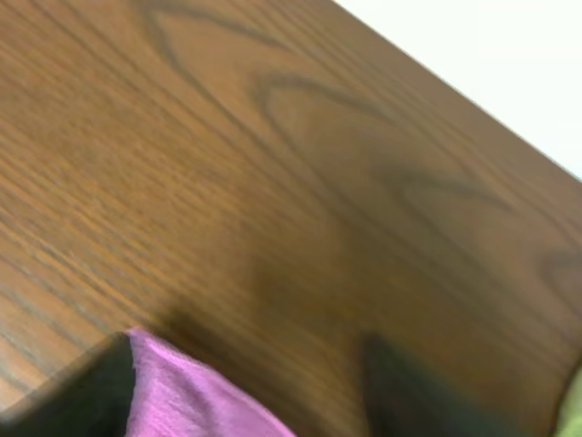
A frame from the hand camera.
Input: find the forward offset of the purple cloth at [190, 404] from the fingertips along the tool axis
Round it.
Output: That'd be 0.06m.
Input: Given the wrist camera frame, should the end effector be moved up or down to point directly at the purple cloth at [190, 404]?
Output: It has to go down to point at the purple cloth at [190, 404].
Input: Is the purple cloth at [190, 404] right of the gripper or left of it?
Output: Should be left.
